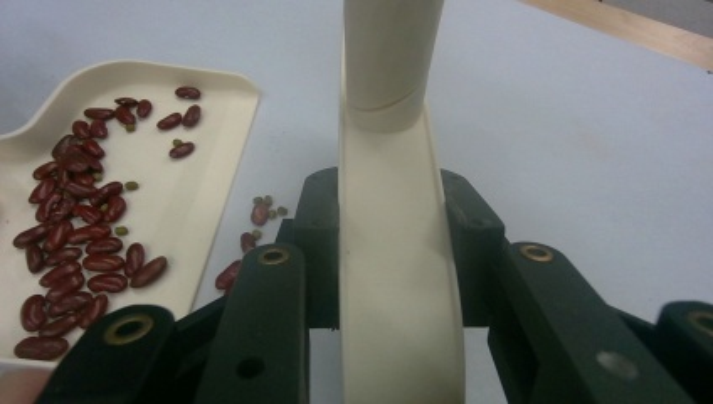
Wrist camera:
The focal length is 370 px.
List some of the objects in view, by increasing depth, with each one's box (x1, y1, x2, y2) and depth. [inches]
- red kidney bean: [13, 337, 69, 360]; 5.7 in
- red kidney bean: [39, 313, 81, 337]; 6.0 in
- red kidney bean: [20, 295, 47, 332]; 6.0 in
- red kidney bean: [47, 291, 92, 316]; 6.2 in
- red kidney bean: [79, 295, 109, 330]; 6.2 in
- red kidney bean: [39, 261, 81, 288]; 6.4 in
- red kidney bean: [87, 273, 128, 293]; 6.4 in
- red kidney bean: [82, 254, 124, 273]; 6.6 in
- red kidney bean: [45, 247, 82, 266]; 6.6 in
- red kidney bean: [129, 256, 168, 288]; 6.7 in
- red kidney bean: [13, 224, 50, 249]; 6.7 in
- red kidney bean: [124, 242, 145, 278]; 6.7 in
- red kidney bean: [29, 177, 57, 204]; 7.3 in
- cream plastic tray: [0, 61, 259, 367]; 8.0 in
- red kidney bean: [170, 141, 195, 158]; 8.3 in
- red kidney bean: [84, 108, 114, 121]; 8.6 in
- red kidney bean: [156, 113, 182, 130]; 8.7 in
- red kidney bean: [182, 104, 202, 128]; 8.8 in
- red kidney bean: [136, 99, 153, 120]; 8.9 in
- red kidney bean: [175, 86, 200, 99]; 9.3 in

